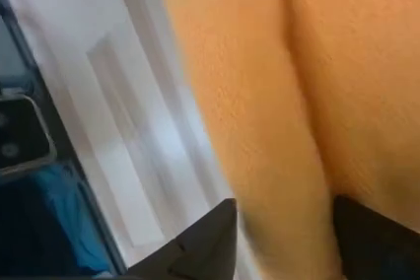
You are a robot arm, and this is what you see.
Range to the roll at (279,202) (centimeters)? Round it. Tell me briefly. The estimated depth of the roll at (279,202) from the camera is 10 cm.
